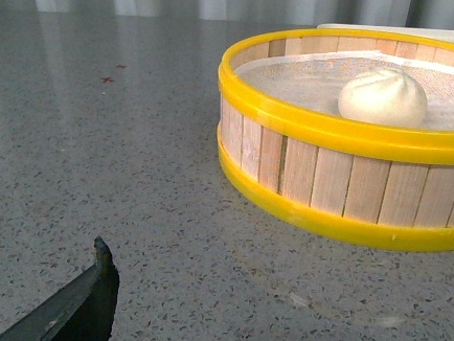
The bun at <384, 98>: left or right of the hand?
right
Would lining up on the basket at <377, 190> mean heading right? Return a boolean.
true
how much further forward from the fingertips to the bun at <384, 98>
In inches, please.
approx. 7.0 in
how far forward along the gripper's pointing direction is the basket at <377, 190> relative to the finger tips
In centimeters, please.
approx. 9.7 cm
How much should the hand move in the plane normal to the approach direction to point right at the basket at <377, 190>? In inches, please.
2.1 in to the right and 1.4 in down
